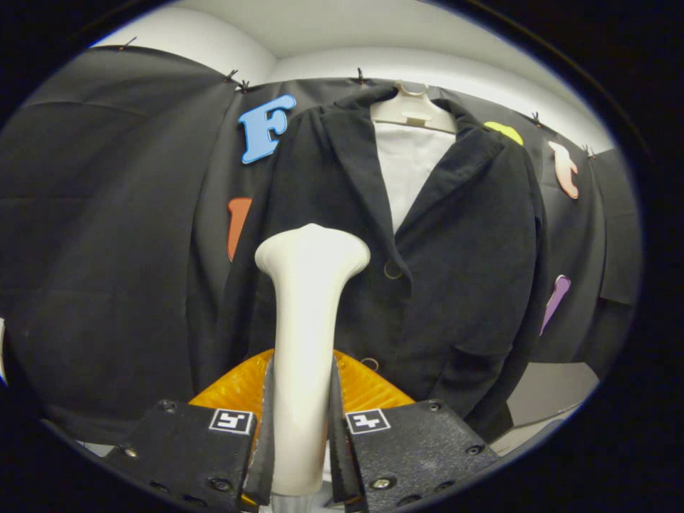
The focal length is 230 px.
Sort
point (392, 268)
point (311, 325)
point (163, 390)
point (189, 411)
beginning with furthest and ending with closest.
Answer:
1. point (163, 390)
2. point (392, 268)
3. point (311, 325)
4. point (189, 411)

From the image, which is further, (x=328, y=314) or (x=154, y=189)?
(x=154, y=189)

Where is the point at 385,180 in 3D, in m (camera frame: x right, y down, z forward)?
(0.055, -0.104, 0.261)

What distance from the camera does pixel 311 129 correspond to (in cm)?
27.5

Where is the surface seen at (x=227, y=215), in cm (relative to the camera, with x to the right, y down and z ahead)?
(-39.4, -16.8, 72.0)

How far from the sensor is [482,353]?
0.19 meters

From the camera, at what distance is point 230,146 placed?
2.406ft

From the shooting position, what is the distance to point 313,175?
261 millimetres

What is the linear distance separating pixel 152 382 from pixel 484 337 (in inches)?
43.27

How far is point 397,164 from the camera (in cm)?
25.8

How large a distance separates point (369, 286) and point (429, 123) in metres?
0.28

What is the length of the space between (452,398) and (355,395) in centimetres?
20.4

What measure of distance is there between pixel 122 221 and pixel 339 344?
0.72 m

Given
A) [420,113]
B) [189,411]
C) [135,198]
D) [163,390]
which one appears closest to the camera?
[189,411]

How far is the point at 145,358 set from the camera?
535mm

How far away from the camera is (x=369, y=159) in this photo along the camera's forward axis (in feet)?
0.80

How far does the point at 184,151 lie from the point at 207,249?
1.443 feet

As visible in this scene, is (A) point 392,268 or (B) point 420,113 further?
(B) point 420,113

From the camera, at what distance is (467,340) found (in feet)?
0.66

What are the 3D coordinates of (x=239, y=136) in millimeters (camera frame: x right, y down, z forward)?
(-392, -570, 744)

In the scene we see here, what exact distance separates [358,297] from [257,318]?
5.20 inches

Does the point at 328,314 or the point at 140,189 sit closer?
the point at 328,314

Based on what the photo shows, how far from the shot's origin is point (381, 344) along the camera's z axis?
21.8 cm
